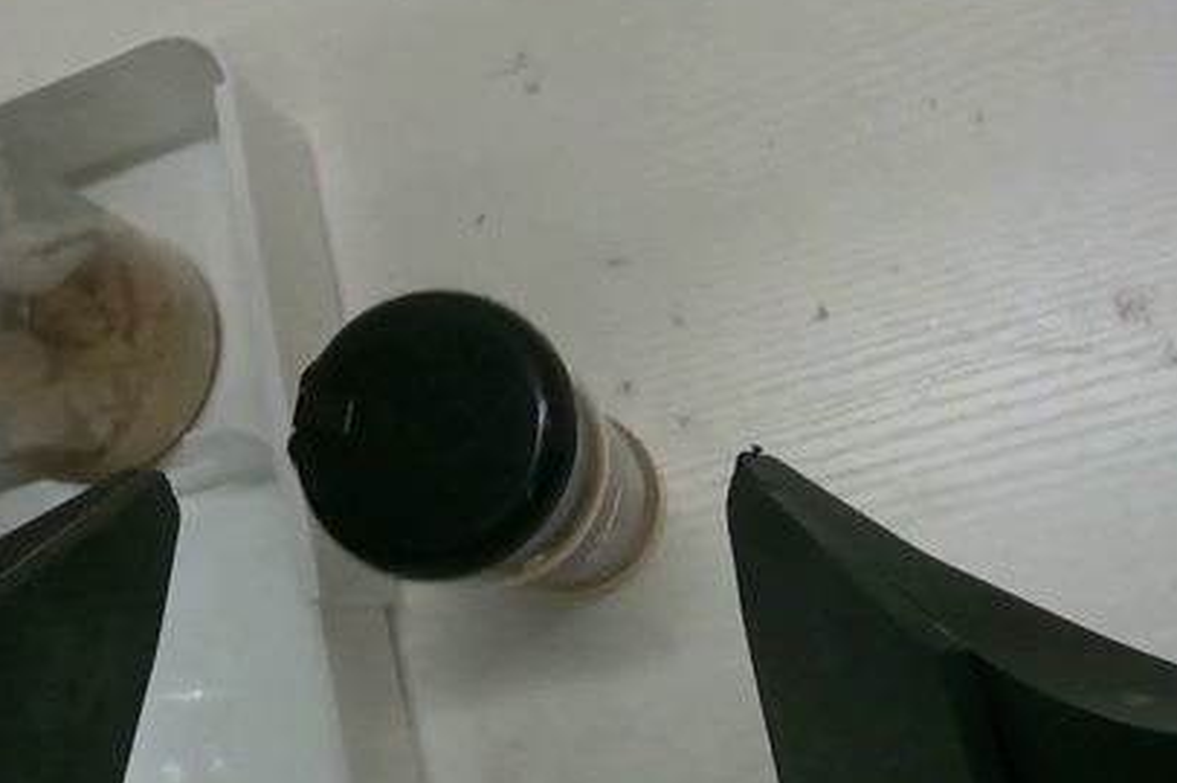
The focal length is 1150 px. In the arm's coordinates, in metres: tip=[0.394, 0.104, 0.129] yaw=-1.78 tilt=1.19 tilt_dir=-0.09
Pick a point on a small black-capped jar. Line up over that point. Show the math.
Small black-capped jar: at (453, 453)
Going straight down, the gripper lands at: (458, 492)
Gap right in the image ≈ 0.000 m
Gap up in the image ≈ 0.005 m
Image right, in the arm's axes = (cos(yaw), sin(yaw)) = (cos(-1.78), sin(-1.78)) = (-0.208, -0.978)
Image up, in the arm's axes = (-sin(yaw), cos(yaw)) = (0.978, -0.208)
Move = gap right × image right + gap up × image up = 0.000 × (-0.208, -0.978) + 0.005 × (0.978, -0.208) = (0.005, -0.001) m
Target = tip + move = (0.394, 0.104) + (0.005, -0.001) = (0.399, 0.103) m
Distance to move = √(0.005² + (-0.001)²) = 0.005 m
Lined up before the move (within 0.02 m)? 0.005 < 0.02, so yes
